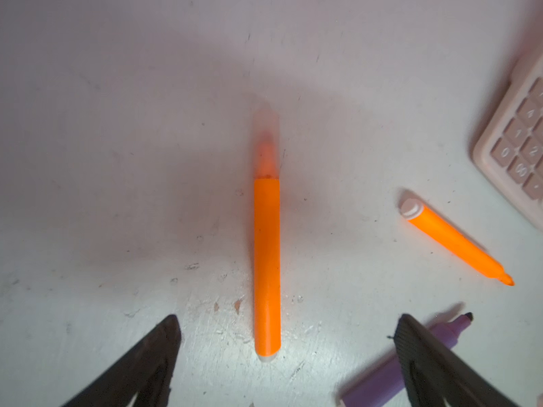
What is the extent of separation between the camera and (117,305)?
0.128 m

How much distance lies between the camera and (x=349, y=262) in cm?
15.2

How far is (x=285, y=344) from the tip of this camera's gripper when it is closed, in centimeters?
6.3

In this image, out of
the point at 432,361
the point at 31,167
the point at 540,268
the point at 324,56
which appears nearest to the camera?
the point at 432,361

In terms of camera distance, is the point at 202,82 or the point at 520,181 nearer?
the point at 202,82

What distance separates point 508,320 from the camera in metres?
0.184

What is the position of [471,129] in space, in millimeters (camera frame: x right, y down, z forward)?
(159, -55, 167)

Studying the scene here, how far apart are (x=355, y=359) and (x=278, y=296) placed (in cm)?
7.9

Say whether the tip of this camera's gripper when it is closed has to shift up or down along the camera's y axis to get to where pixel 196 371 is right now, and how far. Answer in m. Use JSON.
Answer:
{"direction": "down", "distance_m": 0.042}

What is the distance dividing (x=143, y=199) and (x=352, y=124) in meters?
0.133

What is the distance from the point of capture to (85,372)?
0.415 ft

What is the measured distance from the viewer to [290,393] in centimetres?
14.9

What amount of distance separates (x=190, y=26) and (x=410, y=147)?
0.157 meters

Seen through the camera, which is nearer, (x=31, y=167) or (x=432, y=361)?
(x=432, y=361)

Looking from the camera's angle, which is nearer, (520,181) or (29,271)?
(29,271)

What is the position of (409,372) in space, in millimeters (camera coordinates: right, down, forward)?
(53, 60, 83)

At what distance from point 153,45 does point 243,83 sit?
0.162 ft

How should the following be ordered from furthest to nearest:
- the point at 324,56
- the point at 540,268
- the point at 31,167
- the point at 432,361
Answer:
the point at 540,268 → the point at 324,56 → the point at 31,167 → the point at 432,361

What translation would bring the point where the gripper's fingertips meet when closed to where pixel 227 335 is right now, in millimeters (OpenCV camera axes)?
(-32, 24, 45)

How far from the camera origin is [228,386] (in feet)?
0.462

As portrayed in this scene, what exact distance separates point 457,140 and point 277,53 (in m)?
0.149

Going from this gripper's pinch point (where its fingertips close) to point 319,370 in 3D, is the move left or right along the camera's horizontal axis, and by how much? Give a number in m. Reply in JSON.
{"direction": "right", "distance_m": 0.026}

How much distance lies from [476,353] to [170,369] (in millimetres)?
234

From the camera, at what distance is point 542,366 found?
19.5 cm

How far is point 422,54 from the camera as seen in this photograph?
0.513 feet

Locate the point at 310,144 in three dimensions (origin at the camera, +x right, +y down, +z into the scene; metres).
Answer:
(0.025, -0.035, 0.144)

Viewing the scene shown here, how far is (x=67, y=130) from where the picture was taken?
0.120 metres
